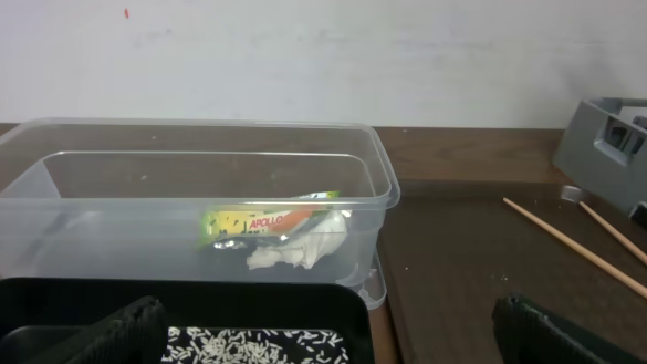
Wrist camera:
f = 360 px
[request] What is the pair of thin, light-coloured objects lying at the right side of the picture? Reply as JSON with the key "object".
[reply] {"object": "wooden sticks"}
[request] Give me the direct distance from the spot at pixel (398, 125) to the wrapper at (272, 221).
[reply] 0.423 metres
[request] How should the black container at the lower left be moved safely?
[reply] Keep it level and move it slowly so the loose white grains inside don't spill.
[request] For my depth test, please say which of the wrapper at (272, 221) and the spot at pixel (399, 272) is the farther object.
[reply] the spot at pixel (399, 272)
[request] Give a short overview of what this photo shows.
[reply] Two containers, one clear plastic and one black, sit in front of a pale wall. The clear one holds a colourful wrapper and a crumpled white item, while the black one has small white grains in it. To the right are a dark surface with thin wooden sticks and part of a grey object.
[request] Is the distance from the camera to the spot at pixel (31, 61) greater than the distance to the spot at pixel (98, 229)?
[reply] yes
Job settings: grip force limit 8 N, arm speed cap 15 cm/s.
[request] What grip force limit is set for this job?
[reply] The grip force limit is 8 N.
